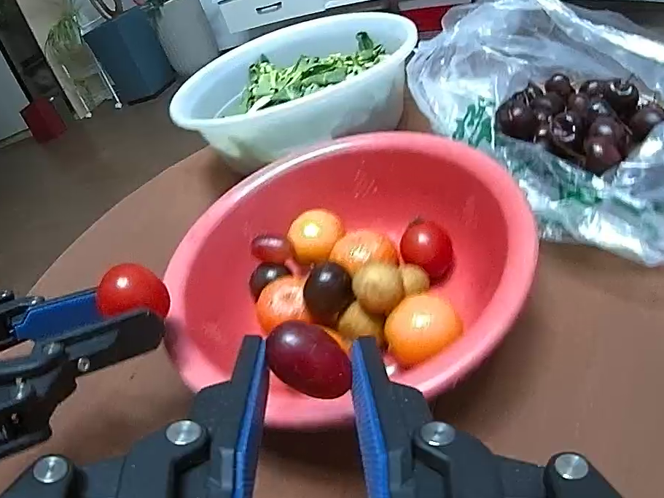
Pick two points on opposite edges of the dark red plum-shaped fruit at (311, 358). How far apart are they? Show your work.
True size ≈ 1.8 cm
Endpoints: (289, 386), (330, 336)
Apparent size = √((330 − 289)² + (386 − 336)²) = 65 px
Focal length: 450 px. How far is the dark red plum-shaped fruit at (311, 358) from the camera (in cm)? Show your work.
Distance from the camera = focal length × true size ÷ apparent size = 450 × 1.8 ÷ 65 = 12.5 cm
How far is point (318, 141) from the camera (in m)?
0.34
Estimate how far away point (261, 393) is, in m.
0.10
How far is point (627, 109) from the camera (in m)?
0.27
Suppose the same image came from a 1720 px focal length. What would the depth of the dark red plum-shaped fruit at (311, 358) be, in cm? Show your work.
Distance from the camera = focal length × true size ÷ apparent size = 1720 × 1.8 ÷ 65 = 47.6 cm
